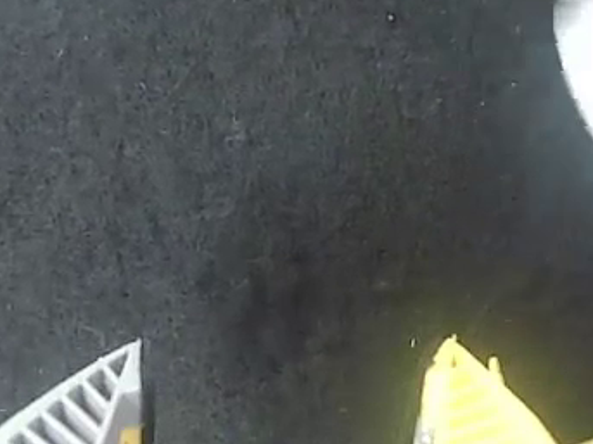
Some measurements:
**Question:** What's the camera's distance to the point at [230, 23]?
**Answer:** Looks like 168 millimeters.

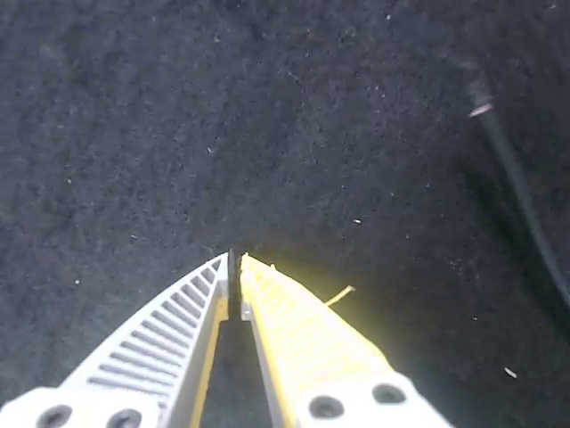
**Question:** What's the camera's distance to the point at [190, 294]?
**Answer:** Looks like 108 millimeters.

